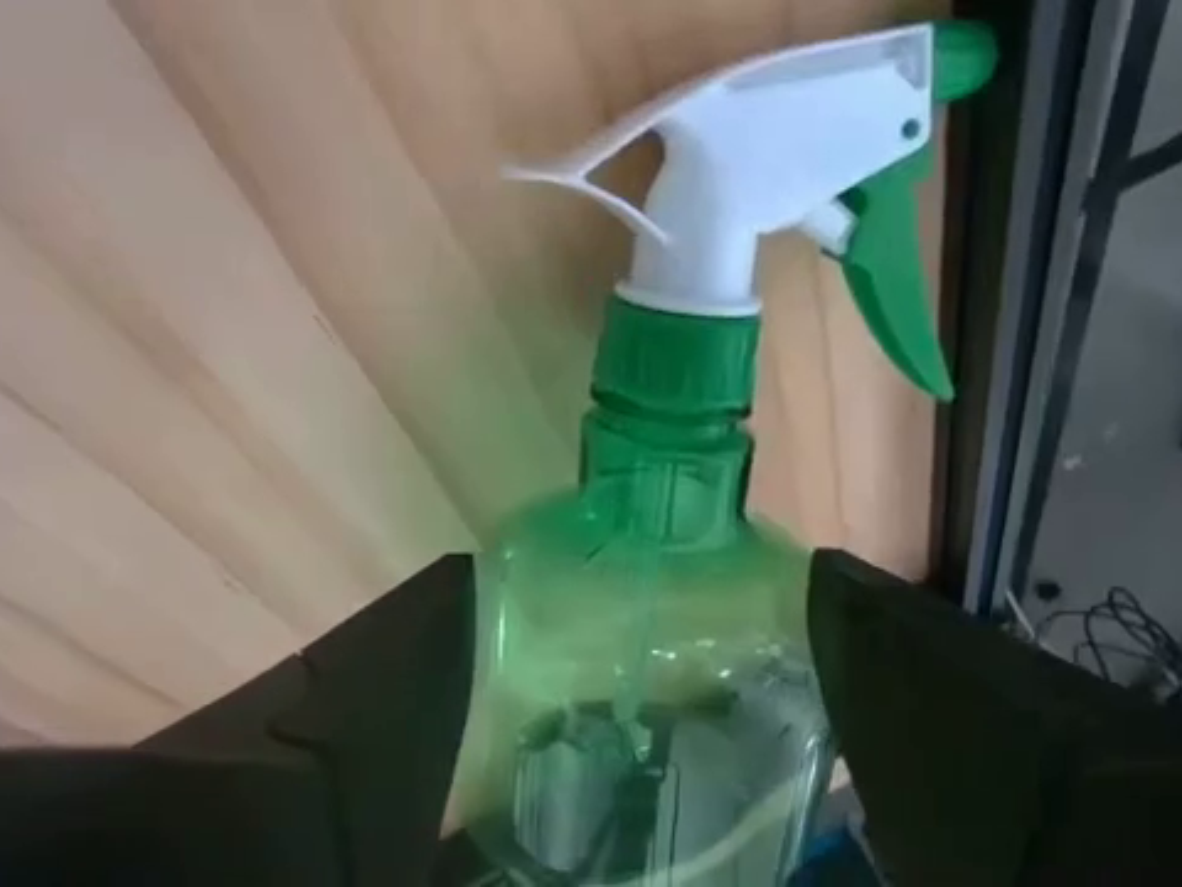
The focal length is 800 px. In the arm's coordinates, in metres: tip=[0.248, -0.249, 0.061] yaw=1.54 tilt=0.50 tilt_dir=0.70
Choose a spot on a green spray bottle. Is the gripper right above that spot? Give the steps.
Green spray bottle: pixel (646, 755)
Where the gripper would land: (504, 317)
Error right in the image ≈ 0.004 m
Error up in the image ≈ -0.052 m
Image right, in the arm's axes = (cos(yaw), sin(yaw)) = (cos(1.54), sin(1.54)) = (0.031, 1.000)
Image up, in the arm's axes = (-sin(yaw), cos(yaw)) = (-1.000, 0.031)
Move = error right × image right + error up × image up = 0.004 × (0.031, 1.000) + (-0.052) × (-1.000, 0.031) = (0.052, 0.002) m
Target = tip + move = (0.248, -0.249) + (0.052, 0.002) = (0.300, -0.247) m
Distance to move = √(0.052² + 0.002²) = 0.052 m
Lined up (within 0.02 m)? 0.052 ≥ 0.02, so no
